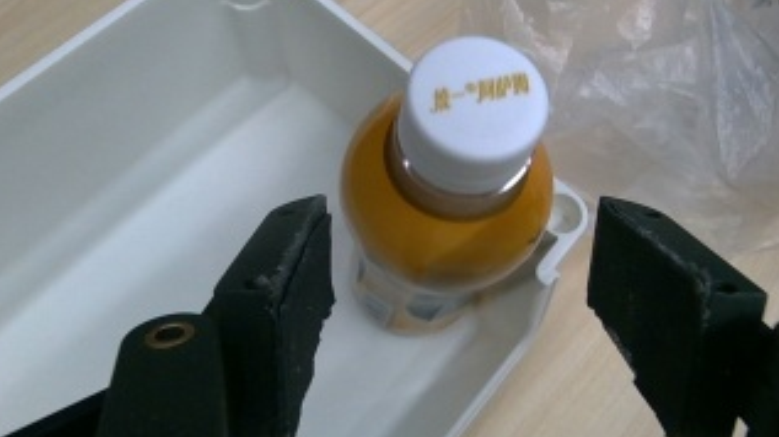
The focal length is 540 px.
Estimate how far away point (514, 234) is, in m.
0.133
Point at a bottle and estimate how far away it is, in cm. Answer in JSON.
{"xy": [446, 185], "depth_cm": 11.2}
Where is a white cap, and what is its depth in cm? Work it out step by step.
Pixel: (475, 111)
Edge pixels: (452, 189), (495, 41)
Size in the image = sqrt((495 - 452)^2 + (189 - 41)^2) = 154 px
True size ≈ 3.2 cm
Depth = focal length * true size / size in the image = 540 * 3.2 / 154 = 11.2 cm
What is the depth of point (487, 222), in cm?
12.8
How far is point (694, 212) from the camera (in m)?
0.264
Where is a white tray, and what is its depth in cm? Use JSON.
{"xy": [87, 195], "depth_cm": 25.7}
